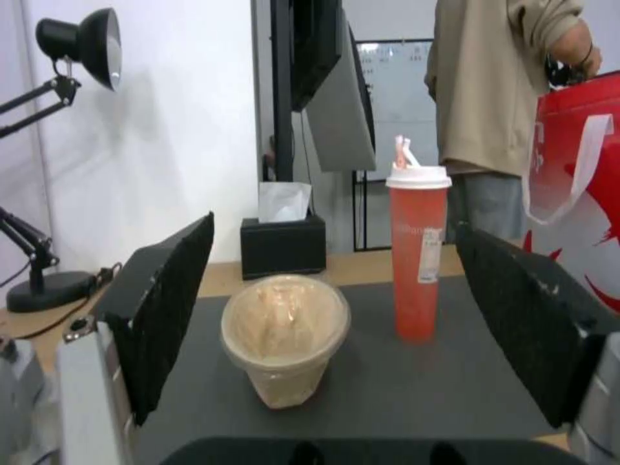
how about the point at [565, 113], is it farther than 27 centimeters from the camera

Yes

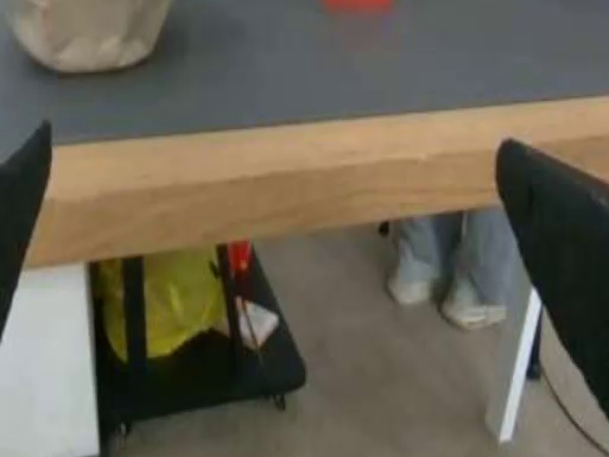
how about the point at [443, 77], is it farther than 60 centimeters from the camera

No

